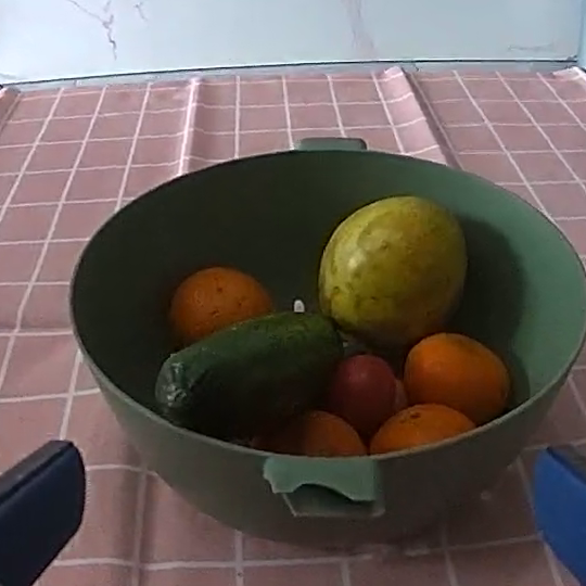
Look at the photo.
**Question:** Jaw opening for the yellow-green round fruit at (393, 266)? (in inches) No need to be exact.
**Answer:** 2

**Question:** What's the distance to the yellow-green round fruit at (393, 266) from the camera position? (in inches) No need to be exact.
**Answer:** 13

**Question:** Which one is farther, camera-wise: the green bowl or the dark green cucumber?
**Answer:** green bowl

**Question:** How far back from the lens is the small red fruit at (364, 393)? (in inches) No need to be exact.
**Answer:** 12

